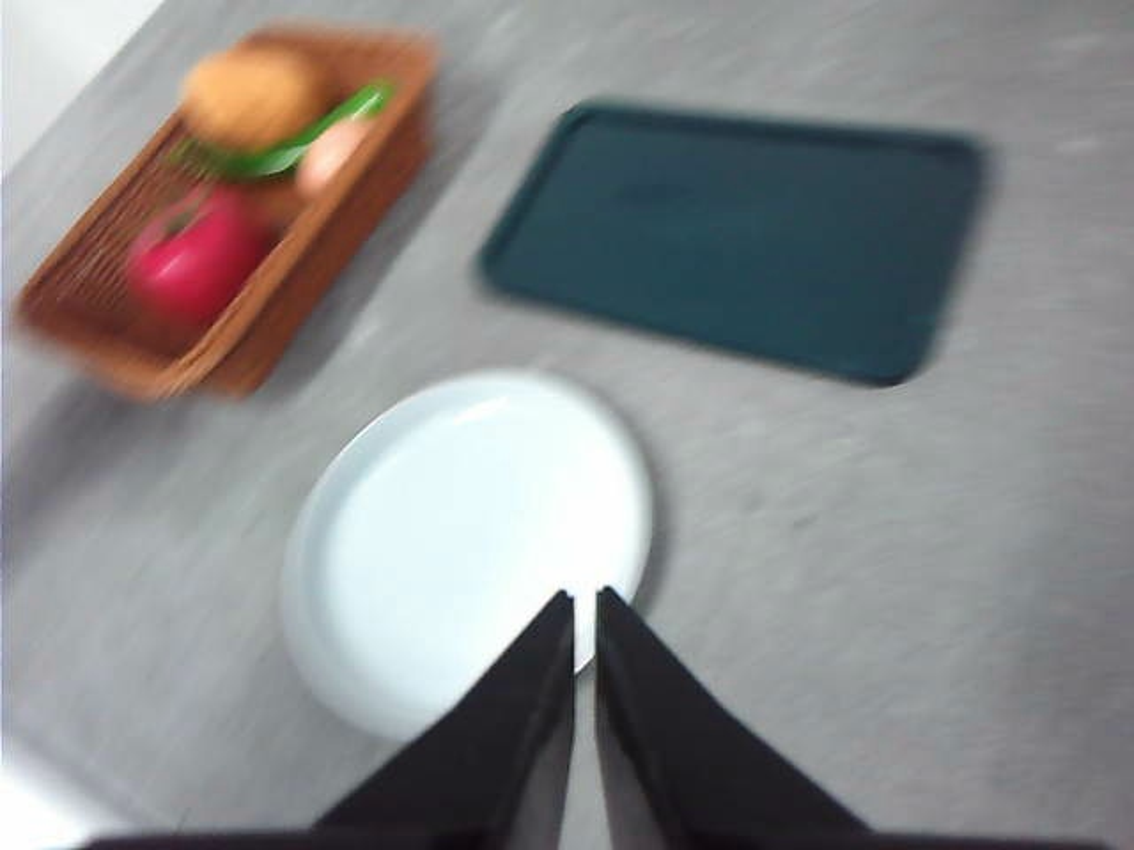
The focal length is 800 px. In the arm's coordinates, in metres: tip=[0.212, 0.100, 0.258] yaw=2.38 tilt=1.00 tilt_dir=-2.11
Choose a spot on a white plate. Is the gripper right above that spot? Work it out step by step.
White plate: pixel (465, 540)
Spot straight below the gripper: (777, 823)
Gap right in the image ≈ -0.137 m
Gap up in the image ≈ 0.131 m
Image right, in the arm's axes = (cos(yaw), sin(yaw)) = (cos(2.38), sin(2.38)) = (-0.724, 0.690)
Image up, in the arm's axes = (-sin(yaw), cos(yaw)) = (-0.690, -0.724)
Move = gap right × image right + gap up × image up = -0.137 × (-0.724, 0.690) + 0.131 × (-0.690, -0.724) = (0.009, -0.189) m
Goal = tip + move = (0.212, 0.100) + (0.009, -0.189) = (0.221, -0.089) m
Distance to move = √(0.009² + (-0.189)²) = 0.189 m
Lined up (within 0.02 m)? 0.189 ≥ 0.02, so no
